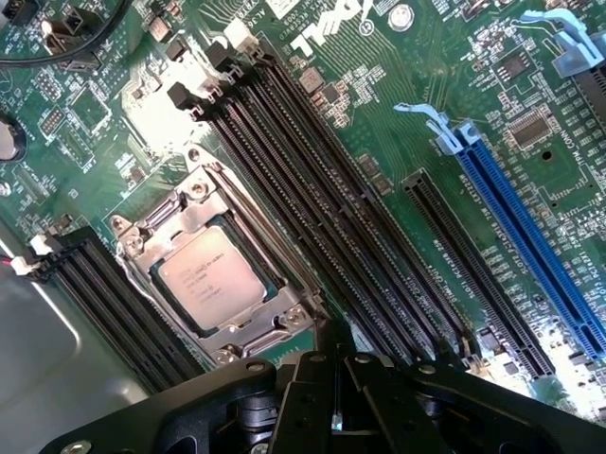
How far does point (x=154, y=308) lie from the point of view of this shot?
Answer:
19.4 cm
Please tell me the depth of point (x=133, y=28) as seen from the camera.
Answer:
14.9 cm
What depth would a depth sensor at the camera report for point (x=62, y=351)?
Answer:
19.4 cm
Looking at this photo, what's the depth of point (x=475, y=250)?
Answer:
13.7 cm
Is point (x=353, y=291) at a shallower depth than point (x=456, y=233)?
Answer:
Nope
